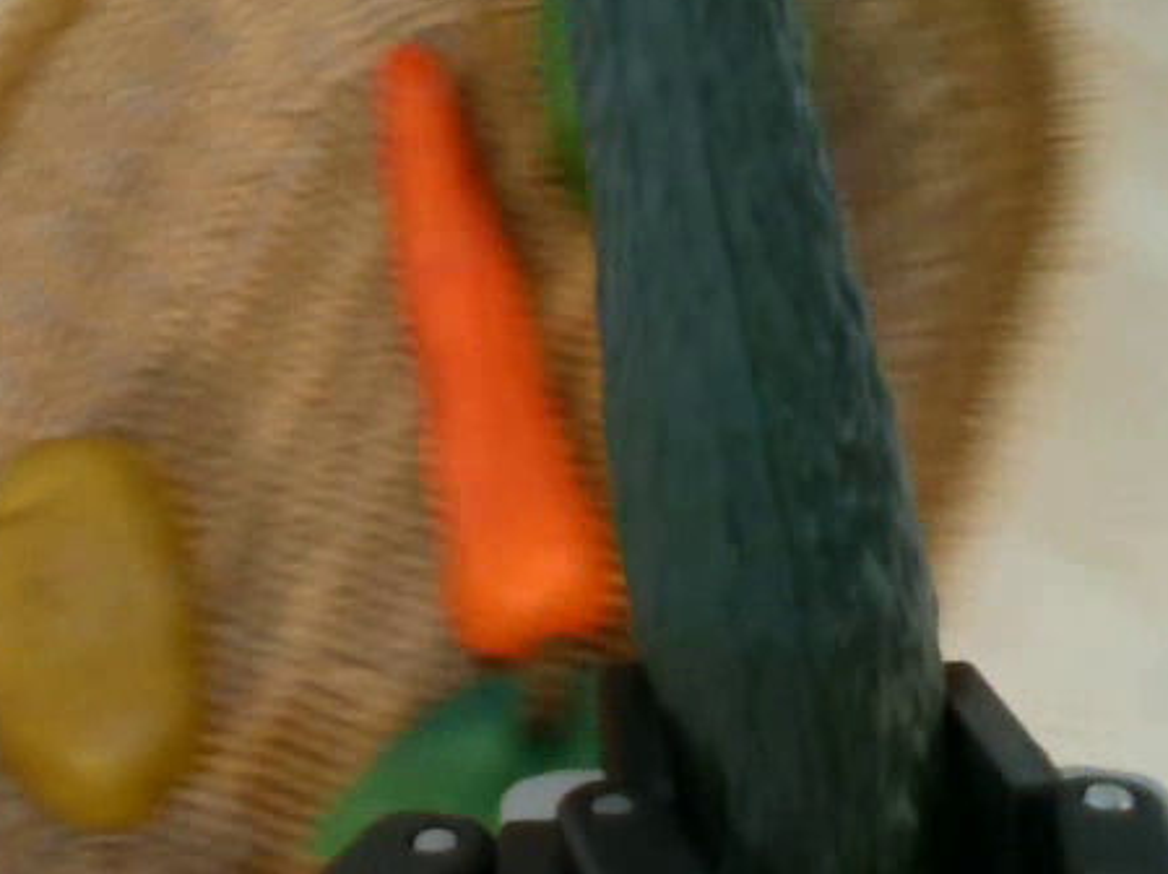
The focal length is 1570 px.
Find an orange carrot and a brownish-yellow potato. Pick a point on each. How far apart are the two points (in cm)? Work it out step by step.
Orange carrot: pixel (529, 570), depth ≈ 35.6 cm
Brownish-yellow potato: pixel (89, 688), depth ≈ 34.7 cm
Difference across the image ≈ 10.0 cm
Depth difference = 35.6 - 34.7 = 0.9 cm
Total distance = √(difference across the image² + depth difference²) = √(10.0² + 0.9²) = 10.0 cm
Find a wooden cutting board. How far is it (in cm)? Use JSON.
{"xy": [1140, 596], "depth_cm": 38.7}
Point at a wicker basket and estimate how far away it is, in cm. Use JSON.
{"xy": [123, 227], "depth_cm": 42.8}
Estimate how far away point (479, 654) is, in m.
0.374
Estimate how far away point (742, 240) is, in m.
0.168
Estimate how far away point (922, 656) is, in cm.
15.7
